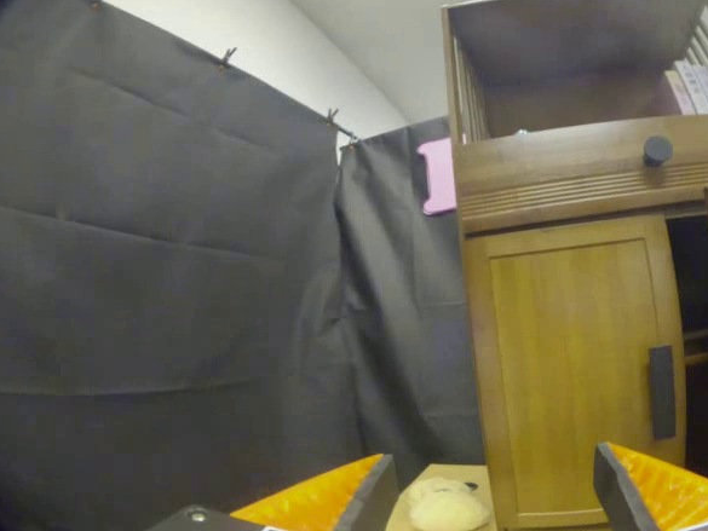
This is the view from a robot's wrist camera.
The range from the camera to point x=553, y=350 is 0.249 m.
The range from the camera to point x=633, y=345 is 0.220 m.
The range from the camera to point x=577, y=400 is 0.234 m.
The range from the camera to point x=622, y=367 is 0.221 m.
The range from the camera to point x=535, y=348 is 0.256 m.
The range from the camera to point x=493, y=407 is 0.264 m.
